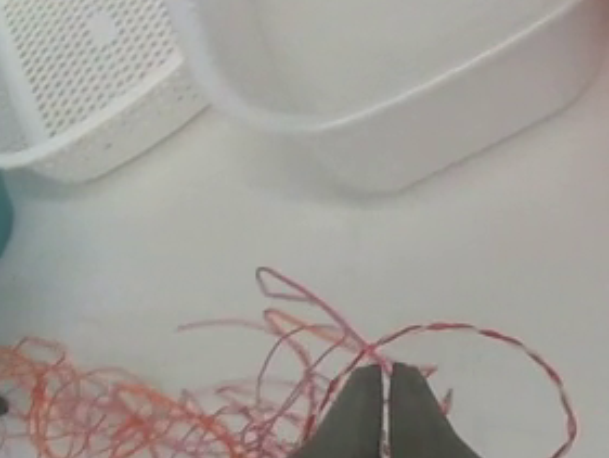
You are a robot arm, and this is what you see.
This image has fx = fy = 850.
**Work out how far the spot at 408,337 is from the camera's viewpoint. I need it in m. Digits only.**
0.580

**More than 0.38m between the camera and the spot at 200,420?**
yes

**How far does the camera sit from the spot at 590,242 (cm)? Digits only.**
55.8

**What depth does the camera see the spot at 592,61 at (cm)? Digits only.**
56.7

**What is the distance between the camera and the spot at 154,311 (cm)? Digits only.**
66.9

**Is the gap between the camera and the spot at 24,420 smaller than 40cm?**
no

